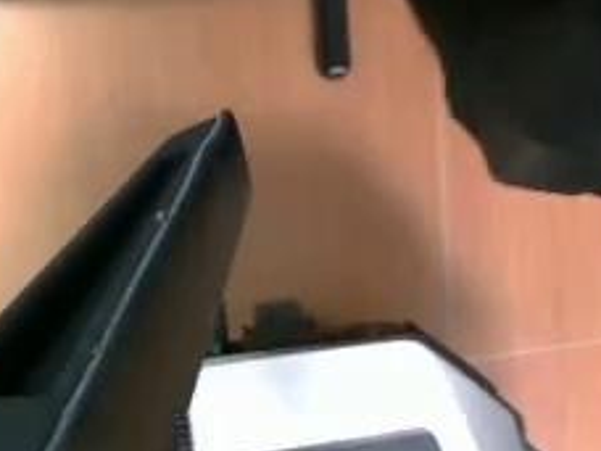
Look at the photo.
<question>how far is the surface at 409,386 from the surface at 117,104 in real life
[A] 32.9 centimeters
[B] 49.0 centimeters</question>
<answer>B</answer>
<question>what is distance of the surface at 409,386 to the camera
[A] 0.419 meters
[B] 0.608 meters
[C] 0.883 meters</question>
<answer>C</answer>
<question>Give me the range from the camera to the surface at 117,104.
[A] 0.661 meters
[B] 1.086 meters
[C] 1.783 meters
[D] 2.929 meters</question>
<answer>B</answer>
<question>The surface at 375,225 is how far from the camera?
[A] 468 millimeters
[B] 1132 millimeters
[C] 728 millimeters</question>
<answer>B</answer>
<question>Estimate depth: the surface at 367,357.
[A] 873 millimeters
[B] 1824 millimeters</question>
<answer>A</answer>
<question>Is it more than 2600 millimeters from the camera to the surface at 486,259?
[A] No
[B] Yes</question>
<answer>A</answer>
